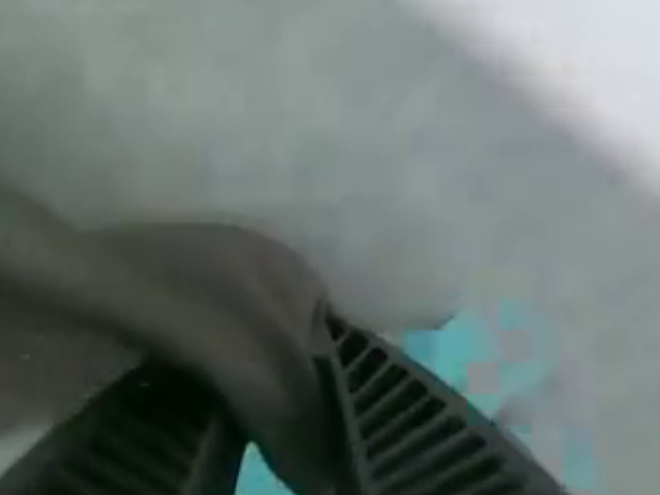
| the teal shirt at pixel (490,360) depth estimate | 47.7 centimeters |
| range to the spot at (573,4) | 48.9 centimeters |
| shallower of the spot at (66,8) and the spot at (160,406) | the spot at (160,406) |
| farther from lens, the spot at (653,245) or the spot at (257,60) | the spot at (653,245) |
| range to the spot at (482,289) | 48.8 centimeters |
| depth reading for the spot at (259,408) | 11.9 centimeters |
